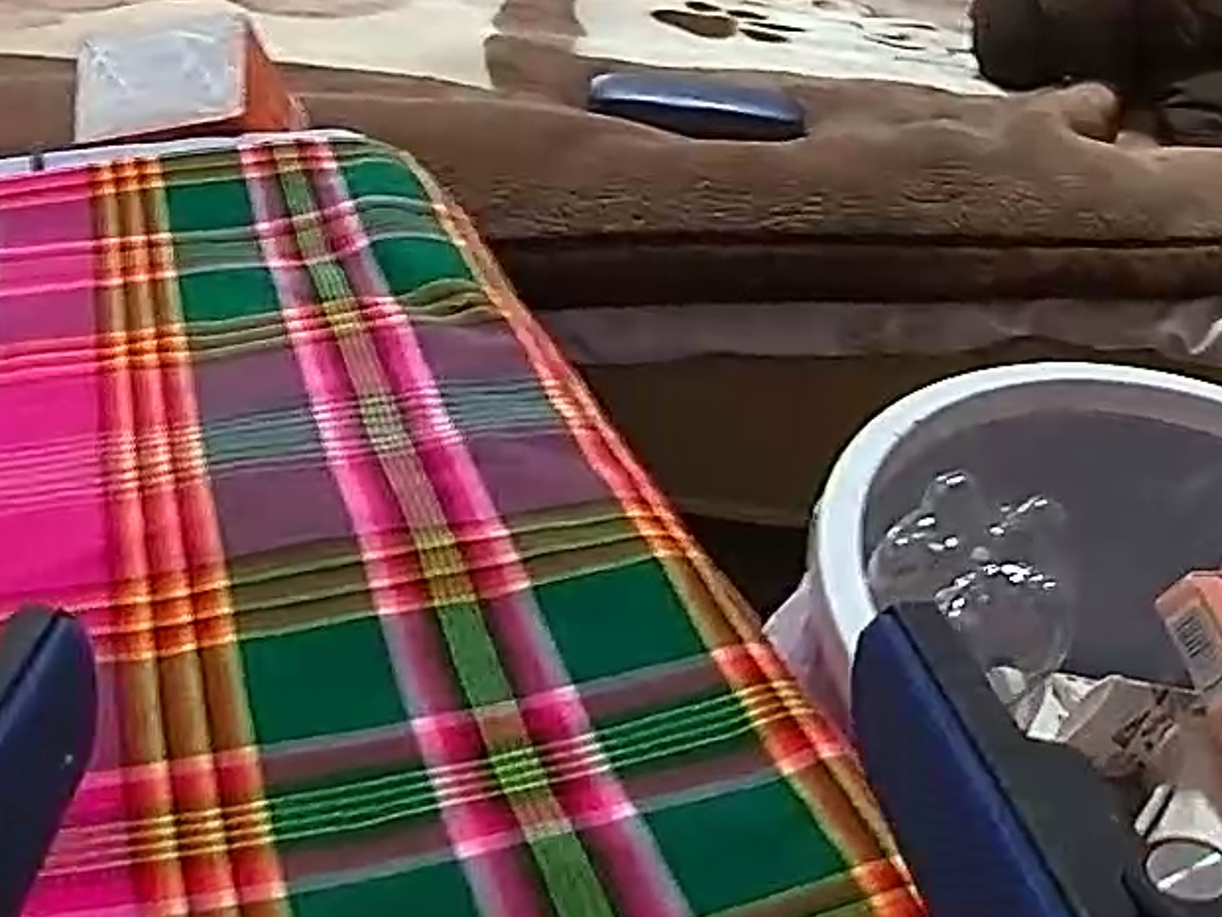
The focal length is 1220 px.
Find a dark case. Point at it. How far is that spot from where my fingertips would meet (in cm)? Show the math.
Where the fingertips would meet: pixel (466, 621), depth ~ 13.1 cm
Dark case: pixel (693, 103), depth ~ 78.6 cm
Ahead = object depth - fingertip depth = 78.6 - 13.1 = 65.5 cm
Right of the fingertips ~ 14.9 cm
Down from the fingertips ~ -16.8 cm
Distance = sqrt(ahead**2 + right**2 + down**2) = sqrt(65.5**2 + 14.9**2 + (-16.8)**2) = 69.2 cm
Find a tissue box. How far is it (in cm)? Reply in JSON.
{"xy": [174, 85], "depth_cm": 56.7}
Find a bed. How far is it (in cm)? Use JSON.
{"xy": [880, 207], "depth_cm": 66.7}
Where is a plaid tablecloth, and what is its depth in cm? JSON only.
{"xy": [91, 522], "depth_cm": 31.7}
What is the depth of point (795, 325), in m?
0.675
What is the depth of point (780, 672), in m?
0.279
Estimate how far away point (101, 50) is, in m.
0.586
